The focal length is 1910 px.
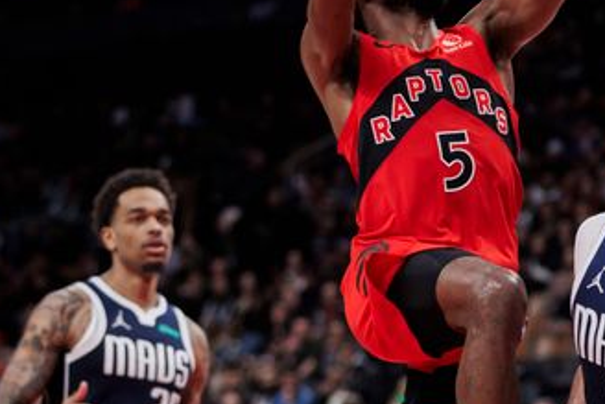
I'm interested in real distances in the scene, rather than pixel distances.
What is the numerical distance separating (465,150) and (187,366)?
244 cm

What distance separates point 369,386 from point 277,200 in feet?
21.8

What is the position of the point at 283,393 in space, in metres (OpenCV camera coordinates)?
(-0.18, 1.75, 17.44)

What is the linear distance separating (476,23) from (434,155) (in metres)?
0.62

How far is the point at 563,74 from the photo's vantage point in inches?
962

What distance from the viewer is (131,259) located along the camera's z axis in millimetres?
8111

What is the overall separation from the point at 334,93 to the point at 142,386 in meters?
2.15

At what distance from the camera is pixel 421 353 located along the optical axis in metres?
5.87

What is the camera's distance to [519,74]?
25.2m

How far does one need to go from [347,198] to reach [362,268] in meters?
17.2

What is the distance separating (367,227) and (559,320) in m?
11.3

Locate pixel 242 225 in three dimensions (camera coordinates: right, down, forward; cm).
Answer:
(-70, 28, 2262)

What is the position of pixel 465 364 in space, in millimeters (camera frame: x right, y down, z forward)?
(477, 475, 5584)

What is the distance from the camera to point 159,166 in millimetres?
26505

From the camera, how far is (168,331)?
26.5ft

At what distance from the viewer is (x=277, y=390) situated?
17.8m

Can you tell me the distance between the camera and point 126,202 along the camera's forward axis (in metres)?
8.16

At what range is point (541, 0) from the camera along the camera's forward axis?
619 centimetres
